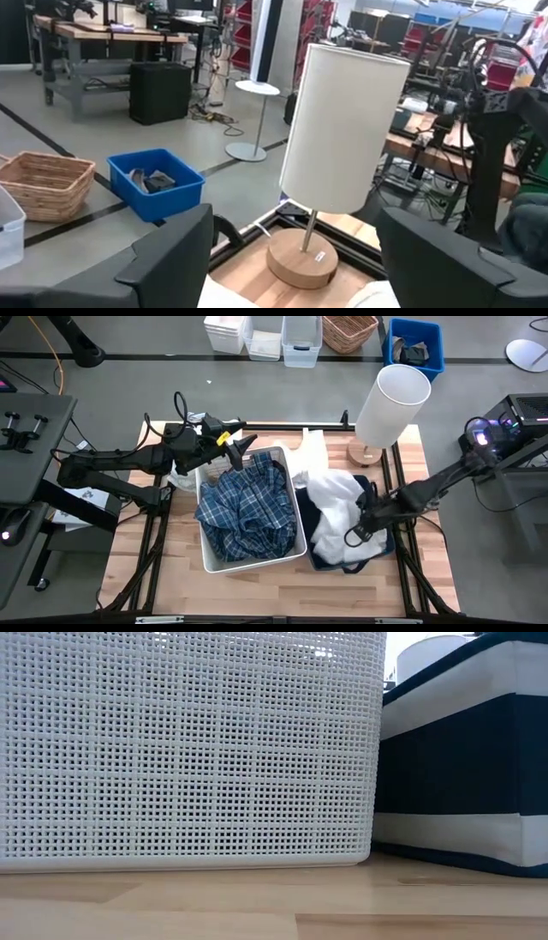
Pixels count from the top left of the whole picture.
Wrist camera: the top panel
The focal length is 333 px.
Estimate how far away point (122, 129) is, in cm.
317.4
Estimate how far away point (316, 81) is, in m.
0.472
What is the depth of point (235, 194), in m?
2.518
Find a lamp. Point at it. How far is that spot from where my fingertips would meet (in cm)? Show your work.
Where the fingertips would meet: at (298, 221), depth: about 11.0 cm
Lamp: at (340, 130), depth: about 47.9 cm
Forward = object depth - fingertip depth = 47.9 - 11.0 = 36.9 cm
Right of the fingertips: about 9.5 cm
Down from the fingertips: about -6.7 cm
Total distance = sqrt(forward^2 + right^2 + down^2) = sqrt(36.9^2 + 9.5^2 + (-6.7)^2) = 38.7 cm
